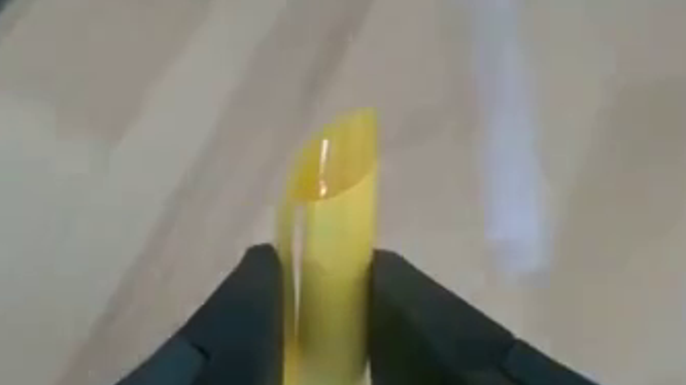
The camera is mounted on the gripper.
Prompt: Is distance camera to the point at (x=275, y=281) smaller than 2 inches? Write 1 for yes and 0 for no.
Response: 0

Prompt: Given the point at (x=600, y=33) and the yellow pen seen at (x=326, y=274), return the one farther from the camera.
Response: the point at (x=600, y=33)

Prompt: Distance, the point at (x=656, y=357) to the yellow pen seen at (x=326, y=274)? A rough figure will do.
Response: Straight line: 19 centimetres.

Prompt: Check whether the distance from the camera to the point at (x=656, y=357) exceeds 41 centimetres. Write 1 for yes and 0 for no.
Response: 0

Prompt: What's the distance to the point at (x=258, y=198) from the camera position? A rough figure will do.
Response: About 20 centimetres from the camera.

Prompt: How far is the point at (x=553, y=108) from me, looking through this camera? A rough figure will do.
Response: Around 25 centimetres.

